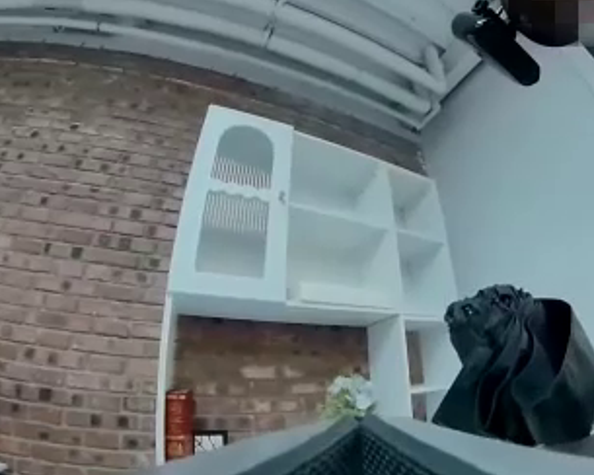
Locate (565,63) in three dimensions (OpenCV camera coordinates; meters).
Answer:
(1.166, -0.857, 0.922)

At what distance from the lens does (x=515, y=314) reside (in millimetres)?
204

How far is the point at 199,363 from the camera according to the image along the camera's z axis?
0.93 meters

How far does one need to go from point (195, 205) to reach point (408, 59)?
65.38 inches

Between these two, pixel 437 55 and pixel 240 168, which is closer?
pixel 240 168

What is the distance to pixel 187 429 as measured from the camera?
0.65m

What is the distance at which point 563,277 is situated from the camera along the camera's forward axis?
837mm

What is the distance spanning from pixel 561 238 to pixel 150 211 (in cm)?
159.2

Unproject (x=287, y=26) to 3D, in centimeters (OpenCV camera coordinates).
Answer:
(-8.0, -105.2, 134.3)

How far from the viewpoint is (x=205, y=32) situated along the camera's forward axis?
131.8 centimetres

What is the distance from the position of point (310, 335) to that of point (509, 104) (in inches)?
58.01

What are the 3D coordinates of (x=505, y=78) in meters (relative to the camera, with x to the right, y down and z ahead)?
(1.050, -0.883, 1.239)

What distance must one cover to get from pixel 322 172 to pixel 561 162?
1.02 metres

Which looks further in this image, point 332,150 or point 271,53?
point 271,53

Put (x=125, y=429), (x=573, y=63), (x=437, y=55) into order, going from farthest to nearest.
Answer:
(x=437, y=55), (x=573, y=63), (x=125, y=429)

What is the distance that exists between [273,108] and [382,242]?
3.130ft

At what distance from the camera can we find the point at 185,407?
656mm

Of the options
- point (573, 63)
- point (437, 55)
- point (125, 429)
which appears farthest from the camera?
point (437, 55)

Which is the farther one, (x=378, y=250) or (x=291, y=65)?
(x=291, y=65)

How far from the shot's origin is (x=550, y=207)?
94.4 cm

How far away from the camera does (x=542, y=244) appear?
951mm

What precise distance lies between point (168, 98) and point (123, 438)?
1391mm

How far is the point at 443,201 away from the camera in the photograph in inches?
61.42
